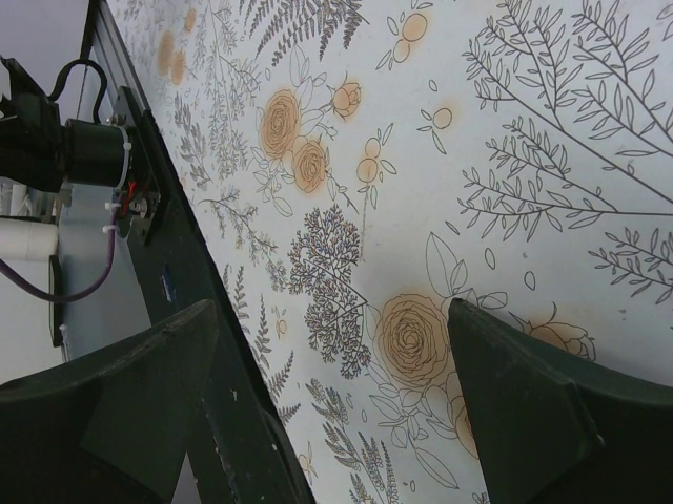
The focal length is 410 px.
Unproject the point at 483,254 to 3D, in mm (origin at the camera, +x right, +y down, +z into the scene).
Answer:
(52, -1, 146)

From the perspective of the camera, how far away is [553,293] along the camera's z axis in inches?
5.05

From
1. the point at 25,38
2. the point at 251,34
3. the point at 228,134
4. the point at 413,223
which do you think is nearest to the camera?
the point at 413,223

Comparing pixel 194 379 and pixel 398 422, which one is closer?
pixel 194 379

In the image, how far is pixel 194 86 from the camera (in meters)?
0.329

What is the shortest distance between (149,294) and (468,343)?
13.90 inches

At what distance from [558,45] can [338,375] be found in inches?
6.29

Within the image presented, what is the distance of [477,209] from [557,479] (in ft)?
0.305

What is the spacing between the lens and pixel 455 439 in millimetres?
153

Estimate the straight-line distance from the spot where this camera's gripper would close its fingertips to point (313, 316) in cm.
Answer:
6.7

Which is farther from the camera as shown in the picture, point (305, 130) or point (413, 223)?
point (305, 130)

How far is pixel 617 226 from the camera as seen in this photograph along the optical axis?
0.116 meters

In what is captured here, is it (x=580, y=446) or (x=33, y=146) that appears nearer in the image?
(x=580, y=446)

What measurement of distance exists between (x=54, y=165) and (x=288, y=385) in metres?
0.304

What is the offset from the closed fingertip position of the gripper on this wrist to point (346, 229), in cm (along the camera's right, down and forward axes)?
(0.6, -3.2, 4.8)

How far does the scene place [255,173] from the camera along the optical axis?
0.850 ft

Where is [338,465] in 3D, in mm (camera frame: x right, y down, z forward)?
(1, 102, 201)

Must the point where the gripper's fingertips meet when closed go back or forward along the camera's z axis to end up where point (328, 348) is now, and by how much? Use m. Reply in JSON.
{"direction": "forward", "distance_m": 0.057}

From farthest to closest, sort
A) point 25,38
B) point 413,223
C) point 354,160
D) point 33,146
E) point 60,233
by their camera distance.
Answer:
point 60,233 > point 25,38 > point 33,146 > point 354,160 > point 413,223

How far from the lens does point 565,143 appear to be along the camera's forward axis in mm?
126

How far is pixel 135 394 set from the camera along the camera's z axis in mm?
88

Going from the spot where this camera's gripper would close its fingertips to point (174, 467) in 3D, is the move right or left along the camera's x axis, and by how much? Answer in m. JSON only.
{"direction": "left", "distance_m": 0.042}

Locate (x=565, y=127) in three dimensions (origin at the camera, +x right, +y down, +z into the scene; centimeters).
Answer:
(7.0, -4.0, 12.6)

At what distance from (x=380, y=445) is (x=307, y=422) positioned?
51mm

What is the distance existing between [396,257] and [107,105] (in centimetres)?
51.6

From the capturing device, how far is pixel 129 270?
0.452m

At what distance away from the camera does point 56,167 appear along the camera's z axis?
14.45 inches
